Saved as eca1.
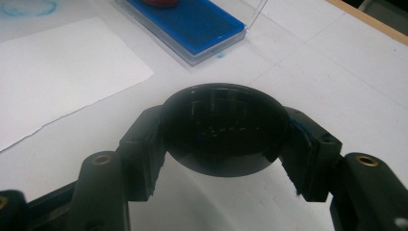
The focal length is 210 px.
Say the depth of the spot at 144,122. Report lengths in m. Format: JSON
{"value_m": 0.086}

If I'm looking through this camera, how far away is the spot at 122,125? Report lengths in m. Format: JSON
{"value_m": 0.159}

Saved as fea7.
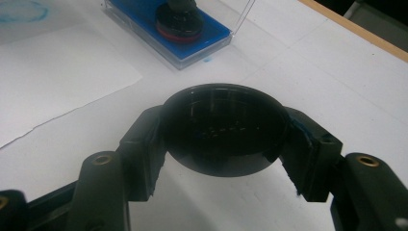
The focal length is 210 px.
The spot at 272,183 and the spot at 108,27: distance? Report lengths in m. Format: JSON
{"value_m": 0.237}

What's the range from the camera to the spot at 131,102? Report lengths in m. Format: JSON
{"value_m": 0.185}

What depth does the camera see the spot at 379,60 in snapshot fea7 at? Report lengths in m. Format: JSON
{"value_m": 0.312}

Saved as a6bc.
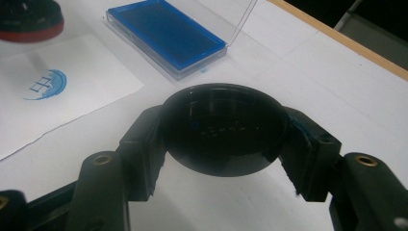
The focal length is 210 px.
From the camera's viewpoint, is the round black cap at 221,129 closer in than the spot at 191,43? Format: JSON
{"value": true}

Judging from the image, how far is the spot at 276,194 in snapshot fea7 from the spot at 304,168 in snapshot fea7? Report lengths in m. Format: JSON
{"value_m": 0.095}

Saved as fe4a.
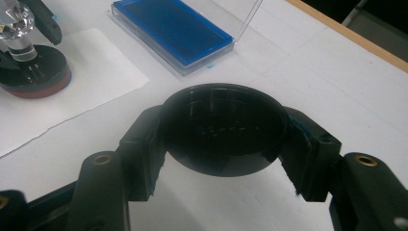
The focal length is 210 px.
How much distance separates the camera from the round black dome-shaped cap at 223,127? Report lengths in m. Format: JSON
{"value_m": 0.101}

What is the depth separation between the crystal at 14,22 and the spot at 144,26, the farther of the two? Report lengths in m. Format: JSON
{"value_m": 0.098}

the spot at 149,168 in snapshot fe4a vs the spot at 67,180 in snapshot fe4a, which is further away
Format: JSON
{"value": "spot at 67,180 in snapshot fe4a"}

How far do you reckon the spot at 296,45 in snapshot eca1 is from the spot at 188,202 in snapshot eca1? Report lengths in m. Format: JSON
{"value_m": 0.233}

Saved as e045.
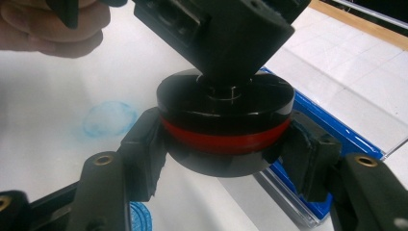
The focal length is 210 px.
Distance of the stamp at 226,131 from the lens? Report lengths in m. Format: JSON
{"value_m": 0.065}

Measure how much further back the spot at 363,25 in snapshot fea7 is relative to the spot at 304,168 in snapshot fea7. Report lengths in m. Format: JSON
{"value_m": 1.278}

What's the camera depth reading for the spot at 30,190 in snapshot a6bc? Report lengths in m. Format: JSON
{"value_m": 0.139}

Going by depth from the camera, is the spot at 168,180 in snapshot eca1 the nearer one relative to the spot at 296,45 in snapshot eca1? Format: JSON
{"value": true}

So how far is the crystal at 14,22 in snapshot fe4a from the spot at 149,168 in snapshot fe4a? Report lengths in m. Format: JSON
{"value_m": 0.155}

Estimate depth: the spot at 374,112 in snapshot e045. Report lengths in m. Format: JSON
{"value_m": 0.215}

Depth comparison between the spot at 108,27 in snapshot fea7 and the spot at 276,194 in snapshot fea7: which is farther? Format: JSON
{"value": "spot at 108,27 in snapshot fea7"}

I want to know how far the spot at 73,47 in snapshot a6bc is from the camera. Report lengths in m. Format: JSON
{"value_m": 0.230}

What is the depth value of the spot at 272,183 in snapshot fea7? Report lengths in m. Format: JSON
{"value_m": 0.165}

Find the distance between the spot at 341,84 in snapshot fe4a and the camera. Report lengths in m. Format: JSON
{"value_m": 0.277}

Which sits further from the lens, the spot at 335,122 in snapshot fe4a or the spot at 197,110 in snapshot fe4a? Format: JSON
{"value": "spot at 335,122 in snapshot fe4a"}

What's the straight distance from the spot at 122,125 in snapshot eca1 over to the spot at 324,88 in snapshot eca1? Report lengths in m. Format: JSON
{"value_m": 0.209}

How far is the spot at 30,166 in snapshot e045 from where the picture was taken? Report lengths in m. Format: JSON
{"value_m": 0.163}

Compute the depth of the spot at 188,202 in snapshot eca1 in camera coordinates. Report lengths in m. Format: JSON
{"value_m": 0.136}

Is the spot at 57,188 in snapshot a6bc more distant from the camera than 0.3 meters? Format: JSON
{"value": false}

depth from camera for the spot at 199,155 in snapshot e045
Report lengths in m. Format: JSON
{"value_m": 0.072}

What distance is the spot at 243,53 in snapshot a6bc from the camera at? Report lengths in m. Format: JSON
{"value_m": 0.290}

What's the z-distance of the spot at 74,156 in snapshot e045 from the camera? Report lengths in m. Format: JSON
{"value_m": 0.170}

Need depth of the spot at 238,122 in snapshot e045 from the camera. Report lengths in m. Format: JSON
{"value_m": 0.064}

